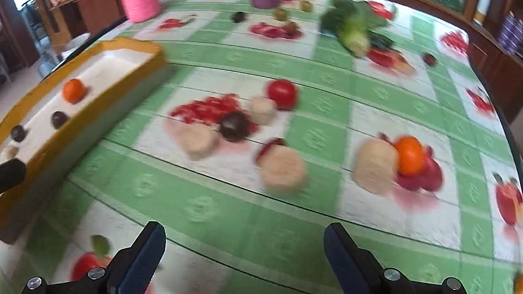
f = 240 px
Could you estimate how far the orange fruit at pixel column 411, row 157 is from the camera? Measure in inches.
6.4 in.
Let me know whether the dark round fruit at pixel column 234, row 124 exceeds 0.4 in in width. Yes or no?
Yes.
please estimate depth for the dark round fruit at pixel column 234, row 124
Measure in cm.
20.2 cm.
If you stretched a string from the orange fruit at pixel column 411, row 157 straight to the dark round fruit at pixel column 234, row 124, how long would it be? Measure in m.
0.155 m.
